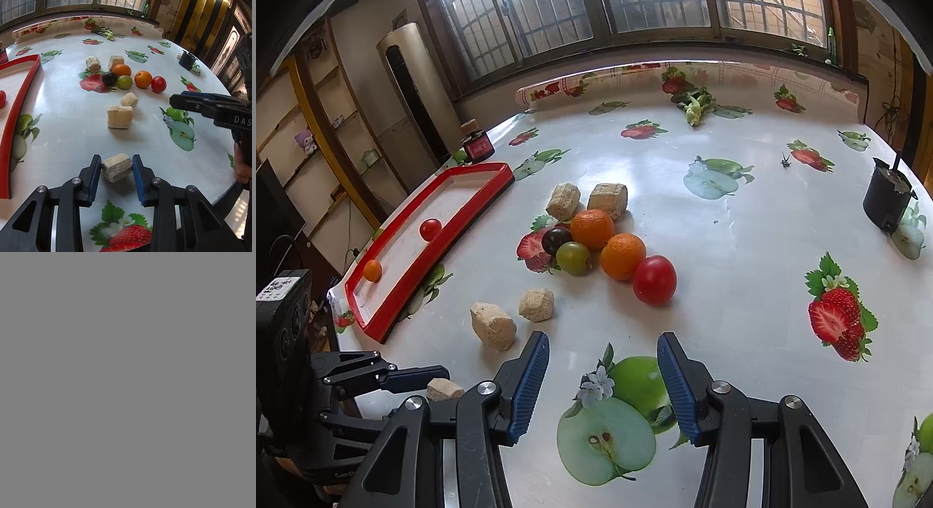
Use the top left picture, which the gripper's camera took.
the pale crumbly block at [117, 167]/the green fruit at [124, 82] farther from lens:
The green fruit.
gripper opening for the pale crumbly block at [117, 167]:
31 mm.
